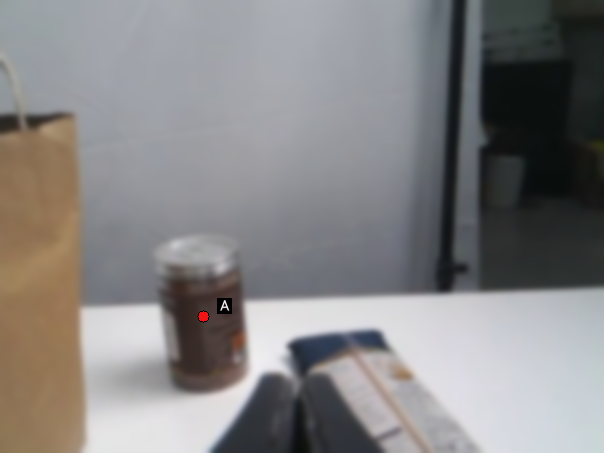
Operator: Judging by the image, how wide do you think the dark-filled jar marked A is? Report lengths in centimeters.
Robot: 7.0 centimeters
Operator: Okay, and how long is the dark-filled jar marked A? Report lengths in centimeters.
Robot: 14.0 centimeters
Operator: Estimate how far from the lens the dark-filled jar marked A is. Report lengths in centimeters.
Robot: 51.5 centimeters
